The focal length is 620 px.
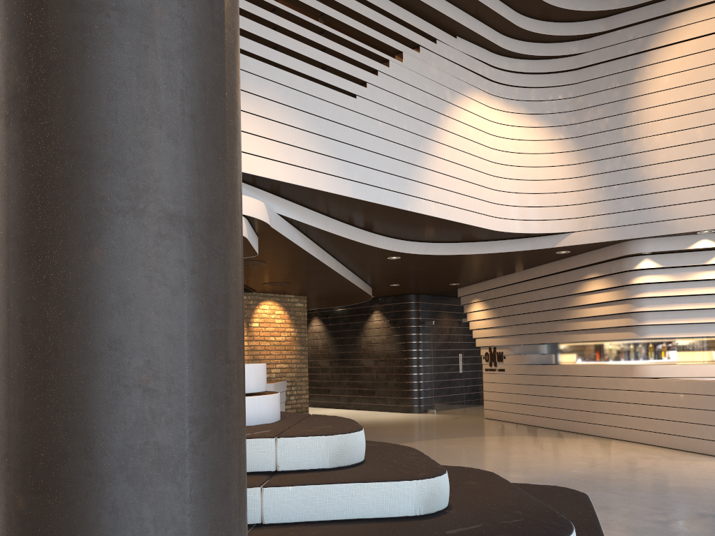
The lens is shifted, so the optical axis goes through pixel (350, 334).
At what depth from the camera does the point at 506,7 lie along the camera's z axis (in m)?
7.57

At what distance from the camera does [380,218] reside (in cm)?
716

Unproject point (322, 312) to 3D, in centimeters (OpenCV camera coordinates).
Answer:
(-73, -58, 1599)

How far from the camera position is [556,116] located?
8.25 meters

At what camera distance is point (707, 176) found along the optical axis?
7.34 meters

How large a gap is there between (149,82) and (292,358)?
11.2 metres

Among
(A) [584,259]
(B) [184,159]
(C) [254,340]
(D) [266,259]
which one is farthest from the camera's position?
(C) [254,340]

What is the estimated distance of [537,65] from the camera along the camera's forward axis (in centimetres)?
824

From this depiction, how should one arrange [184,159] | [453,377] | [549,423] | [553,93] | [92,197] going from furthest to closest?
[453,377]
[549,423]
[553,93]
[184,159]
[92,197]

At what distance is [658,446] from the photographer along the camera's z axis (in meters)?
8.24

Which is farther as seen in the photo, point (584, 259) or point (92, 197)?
point (584, 259)

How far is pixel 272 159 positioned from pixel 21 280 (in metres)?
4.91

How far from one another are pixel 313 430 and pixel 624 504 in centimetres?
331

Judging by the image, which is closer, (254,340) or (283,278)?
(283,278)

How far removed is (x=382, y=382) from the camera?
47.4ft

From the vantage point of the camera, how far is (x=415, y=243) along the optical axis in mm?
8569

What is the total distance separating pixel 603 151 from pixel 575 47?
1458mm

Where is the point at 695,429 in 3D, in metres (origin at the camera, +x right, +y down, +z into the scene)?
(4.27, 1.17, 7.60)

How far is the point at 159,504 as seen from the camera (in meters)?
0.84

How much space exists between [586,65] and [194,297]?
28.5 ft

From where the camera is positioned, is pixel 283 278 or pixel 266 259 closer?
pixel 266 259

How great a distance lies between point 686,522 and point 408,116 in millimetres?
4812

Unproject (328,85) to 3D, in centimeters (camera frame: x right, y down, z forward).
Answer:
(-22, -246, 607)
